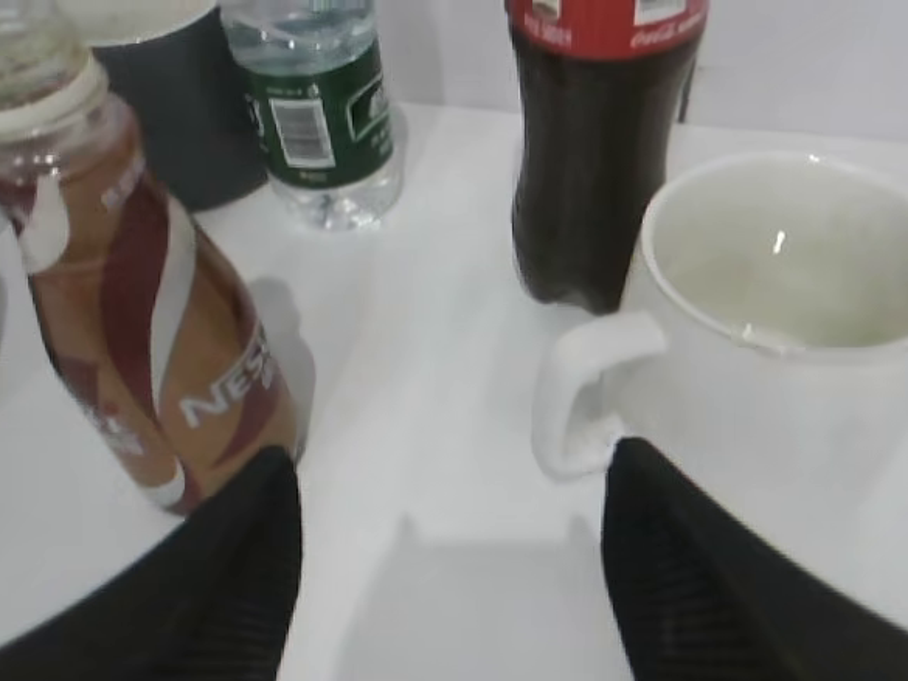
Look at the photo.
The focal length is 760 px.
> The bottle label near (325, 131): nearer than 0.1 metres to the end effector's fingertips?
No.
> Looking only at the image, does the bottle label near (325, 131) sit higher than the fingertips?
Yes.
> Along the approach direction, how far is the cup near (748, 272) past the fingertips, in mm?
Approx. 124 millimetres.
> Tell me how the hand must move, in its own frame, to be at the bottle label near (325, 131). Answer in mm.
47 millimetres to the left / 25 millimetres up / 214 millimetres forward.
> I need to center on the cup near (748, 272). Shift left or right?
Right.
